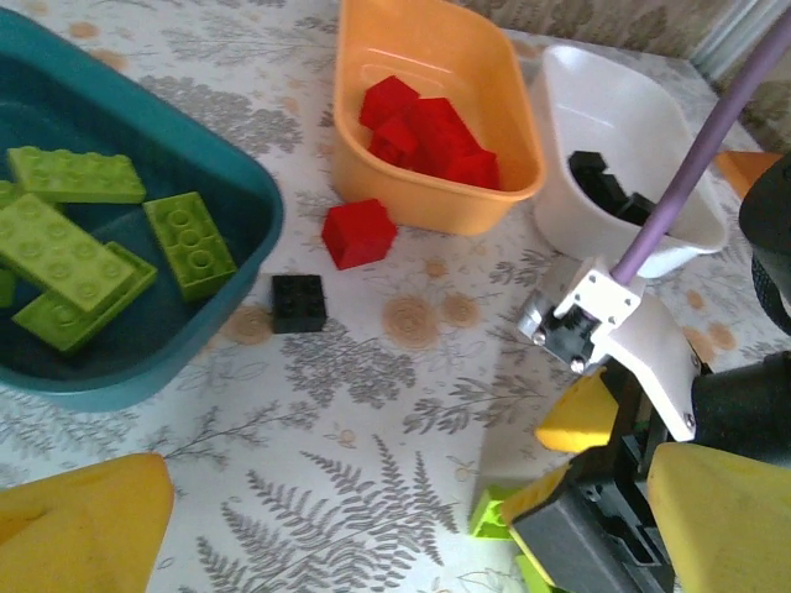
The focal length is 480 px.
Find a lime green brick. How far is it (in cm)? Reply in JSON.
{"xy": [193, 246], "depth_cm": 28.1}
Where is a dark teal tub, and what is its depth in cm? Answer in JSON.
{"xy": [62, 99], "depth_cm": 30.2}
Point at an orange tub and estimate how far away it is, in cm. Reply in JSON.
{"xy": [435, 43], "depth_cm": 47.6}
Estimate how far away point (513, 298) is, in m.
0.375
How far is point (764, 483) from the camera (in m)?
0.072
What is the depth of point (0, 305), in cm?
24.5
